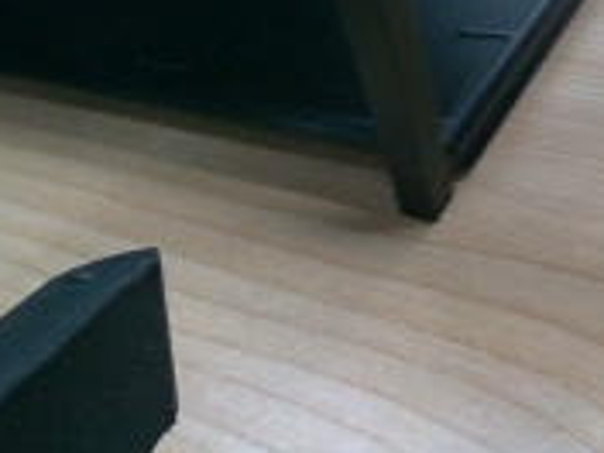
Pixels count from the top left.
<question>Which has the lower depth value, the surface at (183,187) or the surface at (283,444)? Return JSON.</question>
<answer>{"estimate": "surface at (283,444)"}</answer>
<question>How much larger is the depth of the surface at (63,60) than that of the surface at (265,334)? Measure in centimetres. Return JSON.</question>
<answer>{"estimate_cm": 9.5}</answer>
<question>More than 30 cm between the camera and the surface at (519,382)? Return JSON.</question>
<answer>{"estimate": false}</answer>
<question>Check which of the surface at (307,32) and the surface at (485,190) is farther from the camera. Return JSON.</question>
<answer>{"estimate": "surface at (307,32)"}</answer>
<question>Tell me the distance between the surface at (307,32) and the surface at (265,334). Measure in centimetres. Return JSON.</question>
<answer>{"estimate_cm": 10.2}</answer>
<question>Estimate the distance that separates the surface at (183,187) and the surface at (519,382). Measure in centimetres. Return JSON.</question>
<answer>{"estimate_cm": 11.4}</answer>
